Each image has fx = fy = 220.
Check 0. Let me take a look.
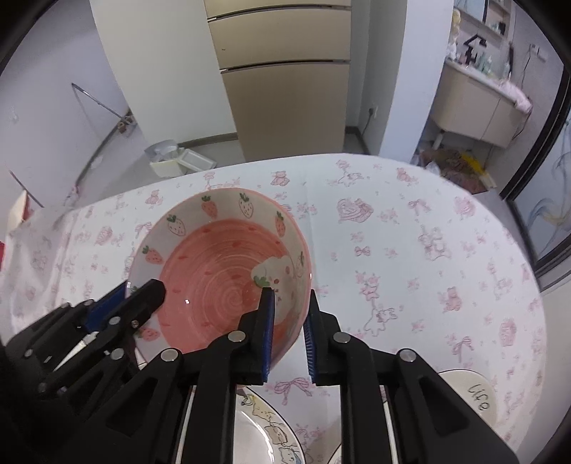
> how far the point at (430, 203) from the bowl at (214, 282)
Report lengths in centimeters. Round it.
29
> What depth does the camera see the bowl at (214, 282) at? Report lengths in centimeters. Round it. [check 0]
15
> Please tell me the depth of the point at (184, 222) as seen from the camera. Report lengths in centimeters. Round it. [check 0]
14
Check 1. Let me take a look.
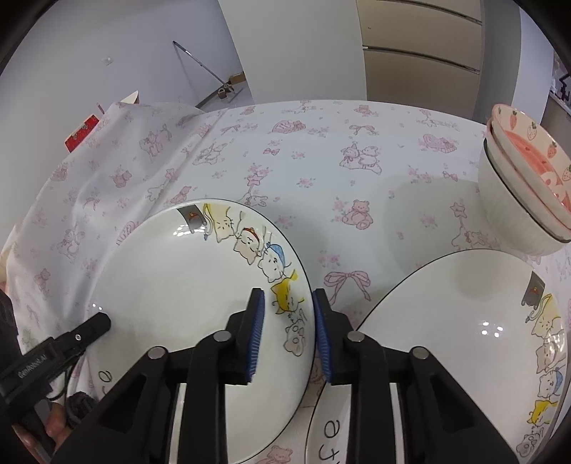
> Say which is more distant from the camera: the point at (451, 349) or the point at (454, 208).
point at (454, 208)
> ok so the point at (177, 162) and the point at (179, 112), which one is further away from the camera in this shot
point at (179, 112)
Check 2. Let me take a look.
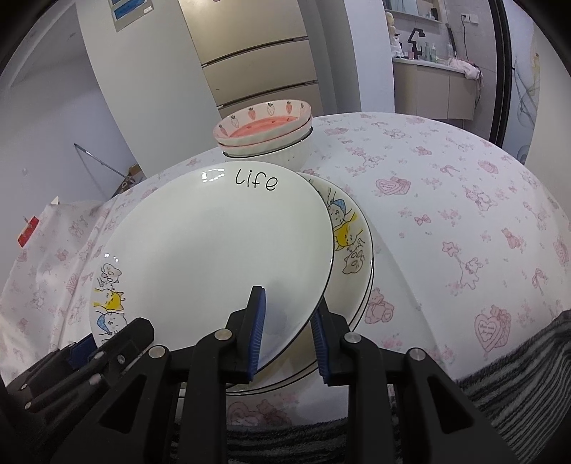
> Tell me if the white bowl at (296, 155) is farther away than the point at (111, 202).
no
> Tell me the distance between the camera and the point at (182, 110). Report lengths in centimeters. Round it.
128
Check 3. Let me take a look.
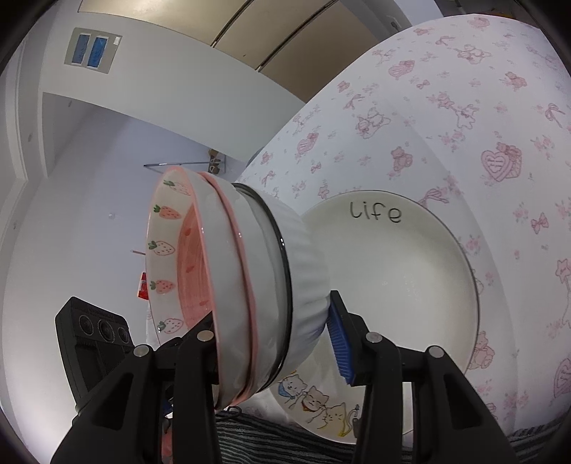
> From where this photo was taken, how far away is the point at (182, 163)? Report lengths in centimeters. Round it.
289
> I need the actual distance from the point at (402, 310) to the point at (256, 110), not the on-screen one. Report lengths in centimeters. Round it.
169
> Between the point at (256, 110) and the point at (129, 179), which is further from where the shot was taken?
point at (129, 179)
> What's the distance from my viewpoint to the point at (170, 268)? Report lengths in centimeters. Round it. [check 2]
18
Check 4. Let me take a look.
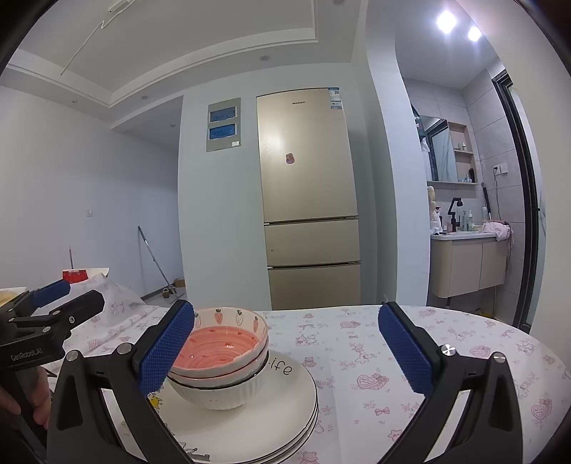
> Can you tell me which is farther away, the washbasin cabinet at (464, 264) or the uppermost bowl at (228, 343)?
washbasin cabinet
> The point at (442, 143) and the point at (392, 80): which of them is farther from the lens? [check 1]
point at (392, 80)
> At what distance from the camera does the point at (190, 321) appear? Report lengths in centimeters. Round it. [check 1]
15
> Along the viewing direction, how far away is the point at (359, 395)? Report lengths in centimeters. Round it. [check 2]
5
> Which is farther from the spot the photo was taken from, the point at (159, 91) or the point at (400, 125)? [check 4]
point at (159, 91)
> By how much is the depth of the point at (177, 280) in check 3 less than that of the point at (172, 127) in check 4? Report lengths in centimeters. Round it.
233
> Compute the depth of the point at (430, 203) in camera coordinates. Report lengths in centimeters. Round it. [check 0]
26
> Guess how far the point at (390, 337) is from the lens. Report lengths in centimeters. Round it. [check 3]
15
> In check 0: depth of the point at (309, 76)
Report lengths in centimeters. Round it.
68
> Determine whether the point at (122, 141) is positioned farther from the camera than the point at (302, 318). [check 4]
yes
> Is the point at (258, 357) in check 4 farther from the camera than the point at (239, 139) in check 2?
no
